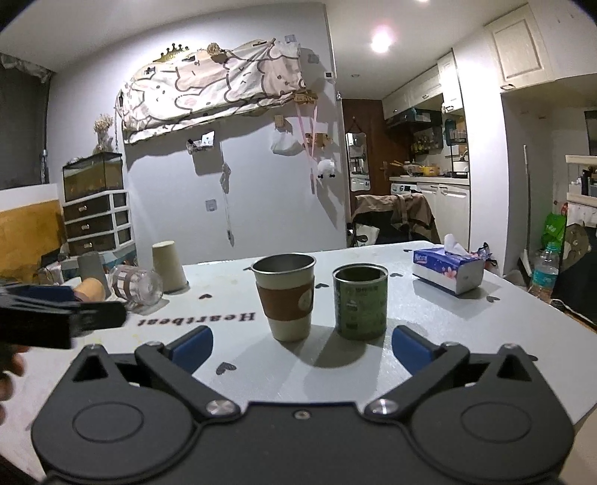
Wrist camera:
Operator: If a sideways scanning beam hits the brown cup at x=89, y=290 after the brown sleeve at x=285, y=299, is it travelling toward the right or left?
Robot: left
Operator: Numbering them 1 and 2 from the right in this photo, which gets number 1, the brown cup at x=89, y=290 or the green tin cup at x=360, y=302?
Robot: the green tin cup
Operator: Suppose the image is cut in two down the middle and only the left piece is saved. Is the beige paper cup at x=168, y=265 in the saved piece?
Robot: yes
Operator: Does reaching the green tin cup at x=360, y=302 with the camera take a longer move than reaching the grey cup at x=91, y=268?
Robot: no
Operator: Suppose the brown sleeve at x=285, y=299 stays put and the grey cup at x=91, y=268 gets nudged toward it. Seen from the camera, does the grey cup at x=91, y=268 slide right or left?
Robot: right
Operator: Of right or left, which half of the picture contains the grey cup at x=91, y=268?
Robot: left
